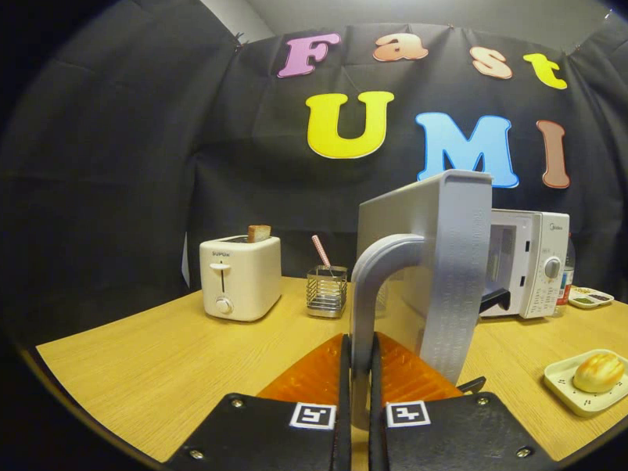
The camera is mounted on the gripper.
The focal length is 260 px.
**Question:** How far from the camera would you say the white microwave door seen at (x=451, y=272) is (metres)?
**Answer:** 0.100

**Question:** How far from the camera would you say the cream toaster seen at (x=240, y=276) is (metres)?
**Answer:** 0.444

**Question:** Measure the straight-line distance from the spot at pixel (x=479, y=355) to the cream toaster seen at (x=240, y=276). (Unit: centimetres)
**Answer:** 42.2

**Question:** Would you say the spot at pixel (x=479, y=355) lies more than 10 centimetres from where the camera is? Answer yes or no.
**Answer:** Yes

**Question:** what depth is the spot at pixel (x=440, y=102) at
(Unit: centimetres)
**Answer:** 69.4

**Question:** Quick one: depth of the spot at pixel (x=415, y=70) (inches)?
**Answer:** 28.3

